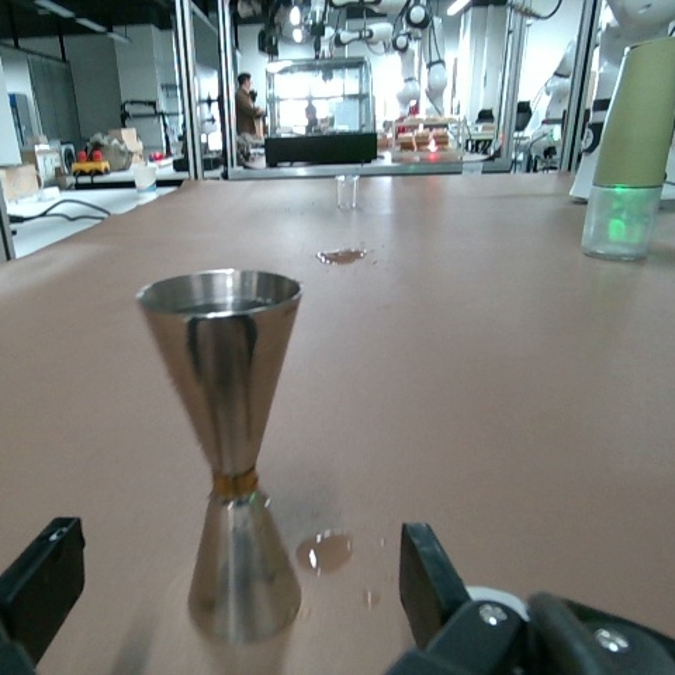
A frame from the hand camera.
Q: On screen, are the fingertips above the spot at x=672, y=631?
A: yes
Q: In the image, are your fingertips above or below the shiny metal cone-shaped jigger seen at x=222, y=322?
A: below
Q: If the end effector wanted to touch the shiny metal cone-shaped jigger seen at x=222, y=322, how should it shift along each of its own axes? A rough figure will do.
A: 0 cm left, 7 cm up, 2 cm back
